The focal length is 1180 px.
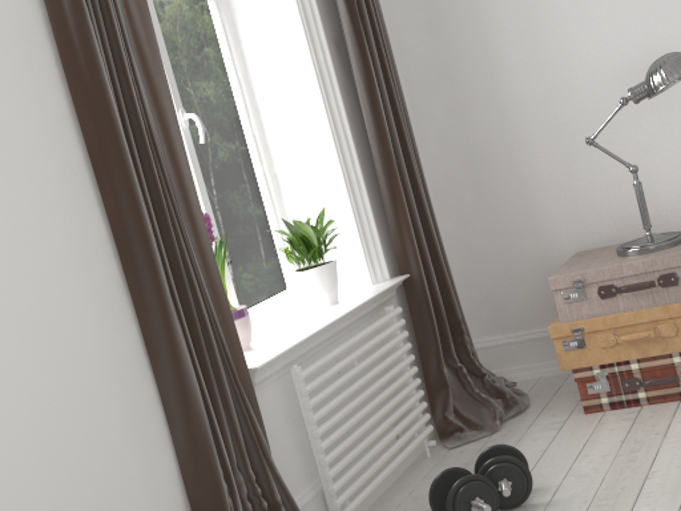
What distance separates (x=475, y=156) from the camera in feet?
17.2

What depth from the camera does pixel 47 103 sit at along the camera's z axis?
9.88 feet

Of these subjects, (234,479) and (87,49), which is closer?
(87,49)

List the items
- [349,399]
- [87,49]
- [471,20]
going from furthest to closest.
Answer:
[471,20] > [349,399] > [87,49]

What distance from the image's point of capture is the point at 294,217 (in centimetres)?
471

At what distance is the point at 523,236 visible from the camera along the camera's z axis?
5.21 meters

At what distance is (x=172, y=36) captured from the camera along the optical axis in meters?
4.30

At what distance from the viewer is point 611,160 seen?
16.4ft

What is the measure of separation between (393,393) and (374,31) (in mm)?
1452

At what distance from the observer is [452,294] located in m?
4.87

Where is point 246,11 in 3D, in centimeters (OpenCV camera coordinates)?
(-36, -95, 462)

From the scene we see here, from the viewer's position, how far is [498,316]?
5.34m

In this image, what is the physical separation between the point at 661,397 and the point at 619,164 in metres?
1.09

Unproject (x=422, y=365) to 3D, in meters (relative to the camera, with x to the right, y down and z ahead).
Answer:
(0.33, 0.44, 4.70)

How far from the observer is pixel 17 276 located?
9.13ft

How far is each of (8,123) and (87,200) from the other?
0.31m

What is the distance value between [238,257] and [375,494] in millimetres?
1008

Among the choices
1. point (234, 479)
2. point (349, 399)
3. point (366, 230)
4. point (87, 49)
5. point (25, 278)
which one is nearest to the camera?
point (25, 278)

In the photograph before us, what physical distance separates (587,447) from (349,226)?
1.25m

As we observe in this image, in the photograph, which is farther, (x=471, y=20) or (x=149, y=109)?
(x=471, y=20)

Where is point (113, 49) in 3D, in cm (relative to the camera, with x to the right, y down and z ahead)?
(-61, -56, 323)

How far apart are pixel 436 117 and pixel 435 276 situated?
806 mm
